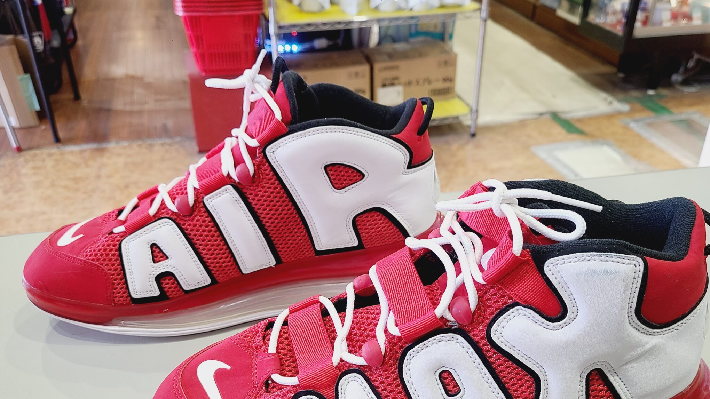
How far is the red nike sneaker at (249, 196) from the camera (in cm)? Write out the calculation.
Opposite edges: (23, 269), (431, 144)
Physical size across the view ~ 30.2 cm
Size in pixels = sqrt((431 - 23)**2 + (269 - 144)**2) = 427 px
Focal length ~ 670 px
Distance = focal length * physical size / size in pixels = 670 * 30.2 / 427 = 47.4 cm
